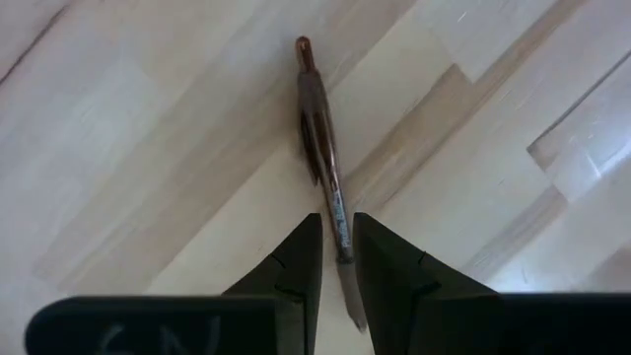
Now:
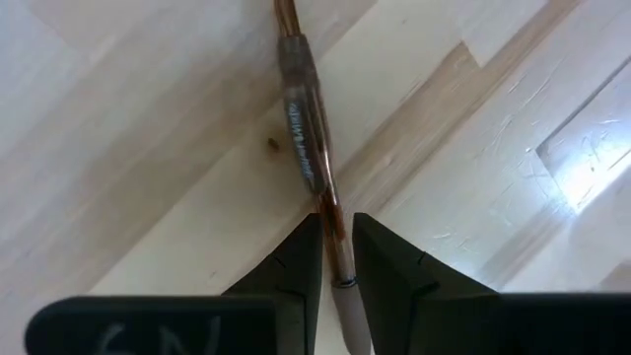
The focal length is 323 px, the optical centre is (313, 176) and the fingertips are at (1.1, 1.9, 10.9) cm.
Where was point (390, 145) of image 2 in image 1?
[398, 147]
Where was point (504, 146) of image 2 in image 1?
[497, 146]
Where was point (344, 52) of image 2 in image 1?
[357, 78]
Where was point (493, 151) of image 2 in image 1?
[488, 150]
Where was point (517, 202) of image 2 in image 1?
[511, 193]
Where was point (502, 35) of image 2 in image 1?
[490, 56]
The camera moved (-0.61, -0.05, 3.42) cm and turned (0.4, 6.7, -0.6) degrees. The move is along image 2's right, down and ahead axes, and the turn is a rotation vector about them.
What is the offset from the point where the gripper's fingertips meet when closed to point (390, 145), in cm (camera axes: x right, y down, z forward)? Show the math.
In image 1: (398, 147)
Lens distortion: small
Corrected for the turn = (398, 147) rotated by (-0.4, -6.7, 0.6) degrees = (359, 151)
Parallax in x = 359 − 390 = -31 px
Pixels from centre = 359 − 313 = 46 px
Depth = (focal length × move right − pixels from centre × move ahead) / parallax = (323 × (-0.61) − 46 × 3.42) / (-31) = (-197.03 − 157.32) / (-31) = -354.35 / (-31) = 11.4 cm
Right of the camera = (x − centre x) × depth / focal length = (390 − 313) × 11.4 / 323 = 2.7 cm
Down from the camera = (y − centre y) × depth / focal length = (145 − 176) × 11.4 / 323 = -1.1 cm
Offset = (right, down, depth) − fingertips = (2.7, -1.1, 11.4) − (1.1, 1.9, 10.9) = (1.6, -3.0, 0.5) cm
Is that point where the fingertips would close? no
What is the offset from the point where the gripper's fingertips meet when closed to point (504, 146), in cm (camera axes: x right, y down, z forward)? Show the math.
In image 1: (497, 146)
Lens distortion: small
Corrected for the turn = (497, 146) rotated by (-0.4, -6.7, 0.6) degrees = (450, 152)
Parallax in x = 450 − 504 = -54 px
Pixels from centre = 450 − 313 = 137 px
Depth = (focal length × move right − pixels from centre × move ahead) / parallax = (323 × (-0.61) − 137 × 3.42) / (-54) = (-197.03 − 468.54) / (-54) = -665.57 / (-54) = 12.3 cm
Right of the camera = (x − centre x) × depth / focal length = (504 − 313) × 12.3 / 323 = 7.3 cm
Down from the camera = (y − centre y) × depth / focal length = (146 − 176) × 12.3 / 323 = -1.1 cm
Offset = (right, down, depth) − fingertips = (7.3, -1.1, 12.3) − (1.1, 1.9, 10.9) = (6.2, -3.0, 1.4) cm
Is that point where the fingertips would close? no
